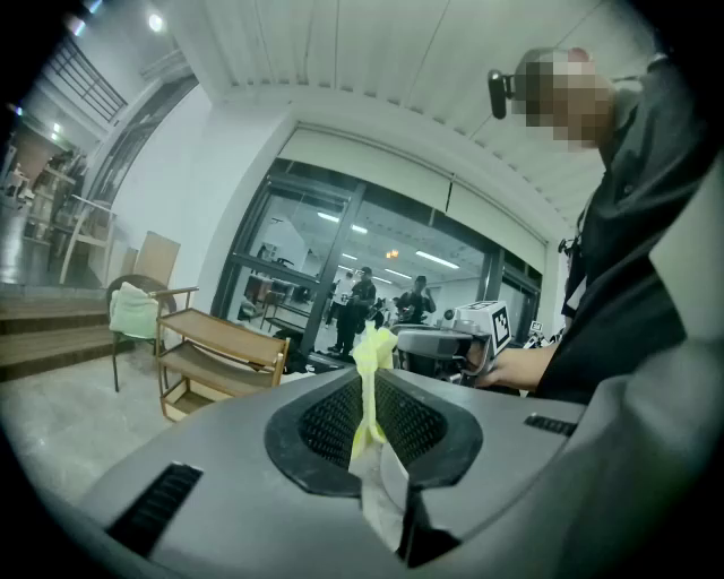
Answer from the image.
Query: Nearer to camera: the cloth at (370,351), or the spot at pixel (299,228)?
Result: The cloth at (370,351) is nearer.
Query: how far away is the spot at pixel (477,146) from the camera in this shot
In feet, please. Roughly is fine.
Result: The spot at pixel (477,146) sits about 4 ft away.
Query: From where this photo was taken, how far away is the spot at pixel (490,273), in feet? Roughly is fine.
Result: 6 ft or so.
